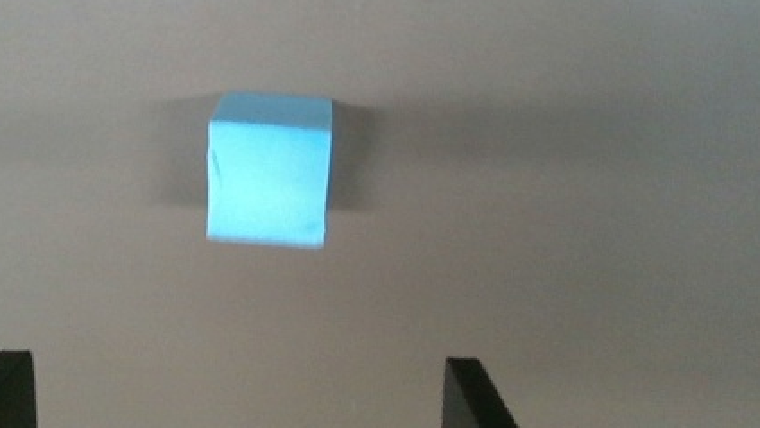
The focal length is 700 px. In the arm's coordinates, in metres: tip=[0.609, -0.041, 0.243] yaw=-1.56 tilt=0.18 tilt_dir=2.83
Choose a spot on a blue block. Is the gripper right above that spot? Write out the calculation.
Blue block: pixel (267, 158)
Going straight down, the gripper lands at: (284, 163)
Error right in the image: about -0.008 m
Error up in the image: about 0.002 m
Image right, in the arm's axes = (cos(yaw), sin(yaw)) = (cos(-1.56), sin(-1.56)) = (0.011, -1.000)
Image up, in the arm's axes = (-sin(yaw), cos(yaw)) = (1.000, 0.011)
Move = error right * image right + error up * image up = -0.008 * (0.011, -1.000) + 0.002 * (1.000, 0.011) = (0.002, 0.008) m
New position = tip + move = (0.609, -0.041) + (0.002, 0.008) = (0.611, -0.033) m
Length of the move = sqrt(0.002^2 + 0.008^2) = 0.008 m
Lined up (within 0.02 m)? 0.008 < 0.02, so yes
